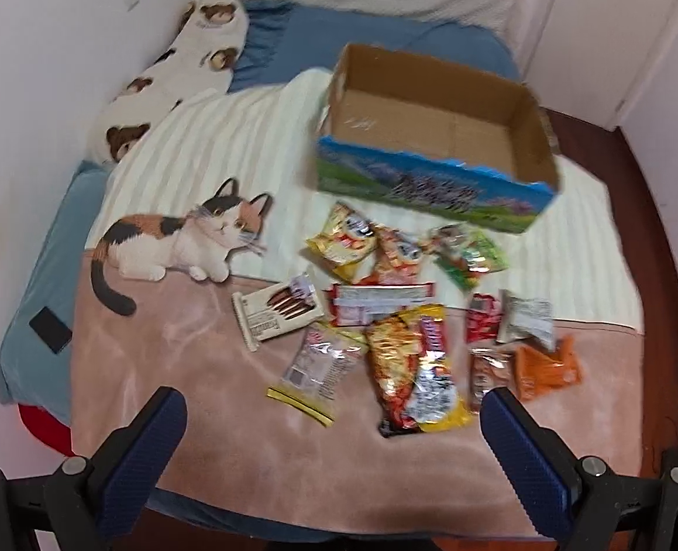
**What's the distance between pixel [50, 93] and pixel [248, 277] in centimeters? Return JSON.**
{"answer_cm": 72.2}

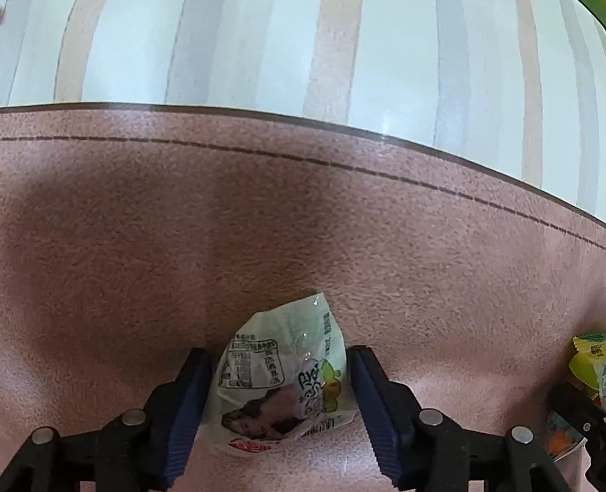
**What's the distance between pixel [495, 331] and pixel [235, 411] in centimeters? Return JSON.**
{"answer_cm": 11.4}

